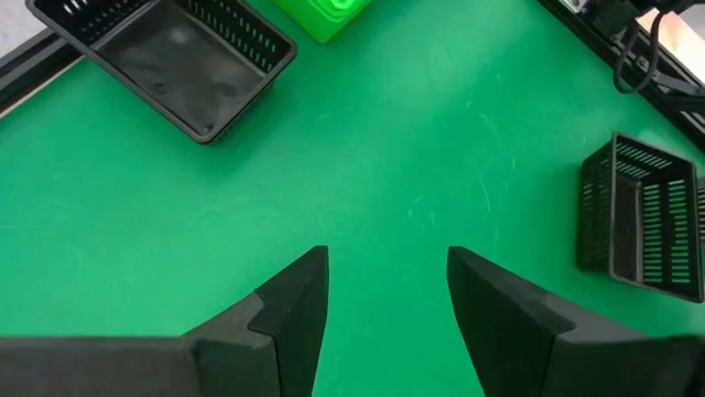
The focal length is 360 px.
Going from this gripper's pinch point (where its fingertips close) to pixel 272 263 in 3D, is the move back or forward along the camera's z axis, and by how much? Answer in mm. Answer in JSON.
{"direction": "forward", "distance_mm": 195}

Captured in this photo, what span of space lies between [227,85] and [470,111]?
0.252m

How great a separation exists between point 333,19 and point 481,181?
0.216 m

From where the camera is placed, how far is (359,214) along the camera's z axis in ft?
1.095

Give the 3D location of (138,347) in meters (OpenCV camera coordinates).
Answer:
(-0.022, 0.015, 0.036)

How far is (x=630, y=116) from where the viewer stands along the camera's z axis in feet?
1.485

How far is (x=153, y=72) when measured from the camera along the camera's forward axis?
0.308m

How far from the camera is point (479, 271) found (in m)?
0.085

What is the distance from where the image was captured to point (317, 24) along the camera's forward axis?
0.333 meters

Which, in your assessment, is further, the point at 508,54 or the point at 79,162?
the point at 508,54

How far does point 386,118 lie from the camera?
0.362 meters

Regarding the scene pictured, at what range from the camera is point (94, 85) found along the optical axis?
0.298m

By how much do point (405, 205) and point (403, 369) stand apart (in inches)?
5.84

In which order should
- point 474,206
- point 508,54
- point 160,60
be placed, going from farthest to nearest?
point 508,54, point 474,206, point 160,60

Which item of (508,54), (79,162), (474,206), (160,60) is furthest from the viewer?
(508,54)

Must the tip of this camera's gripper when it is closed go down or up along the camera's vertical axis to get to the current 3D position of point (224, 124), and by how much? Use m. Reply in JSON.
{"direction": "up", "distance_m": 0.076}

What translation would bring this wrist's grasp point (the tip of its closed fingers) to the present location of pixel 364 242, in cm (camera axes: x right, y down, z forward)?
(-0.2, 1.8, 21.9)

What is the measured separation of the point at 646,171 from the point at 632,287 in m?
0.135

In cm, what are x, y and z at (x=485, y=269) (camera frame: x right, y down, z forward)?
(3.1, 1.6, 8.6)

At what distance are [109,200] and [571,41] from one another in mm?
544

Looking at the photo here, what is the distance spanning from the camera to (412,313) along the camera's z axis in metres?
0.326

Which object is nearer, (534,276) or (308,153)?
(308,153)

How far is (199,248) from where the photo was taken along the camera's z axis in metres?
0.292

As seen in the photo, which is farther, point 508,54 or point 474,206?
point 508,54

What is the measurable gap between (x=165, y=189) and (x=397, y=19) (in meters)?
0.295

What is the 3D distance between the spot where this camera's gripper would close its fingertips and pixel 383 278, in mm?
223

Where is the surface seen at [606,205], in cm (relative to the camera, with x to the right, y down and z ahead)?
(24.9, 0.4, 35.1)
